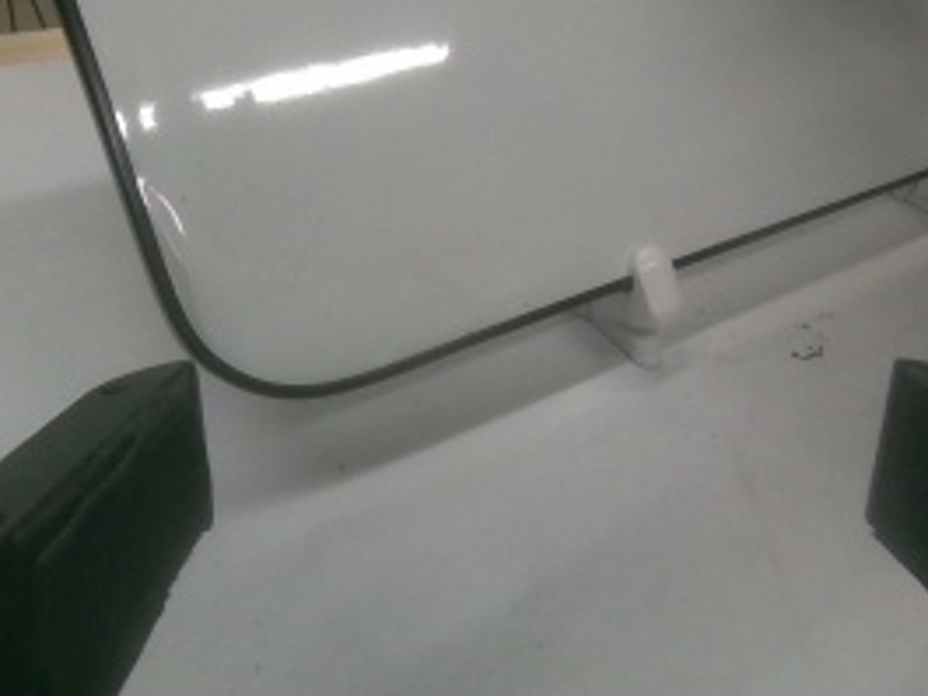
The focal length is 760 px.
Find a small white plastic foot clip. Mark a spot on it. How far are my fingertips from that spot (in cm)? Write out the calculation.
Where the fingertips would meet: pixel (527, 396), depth: about 11.4 cm
Small white plastic foot clip: pixel (635, 316), depth: about 21.7 cm
Forward = object depth - fingertip depth = 21.7 - 11.4 = 10.3 cm
Right of the fingertips: about 4.0 cm
Down from the fingertips: about -1.6 cm
Total distance = sqrt(forward^2 + right^2 + down^2) = sqrt(10.3^2 + 4.0^2 + (-1.6)^2) = 11.2 cm
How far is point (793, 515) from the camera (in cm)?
19.2
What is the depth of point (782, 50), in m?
0.24
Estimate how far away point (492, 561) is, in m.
0.18
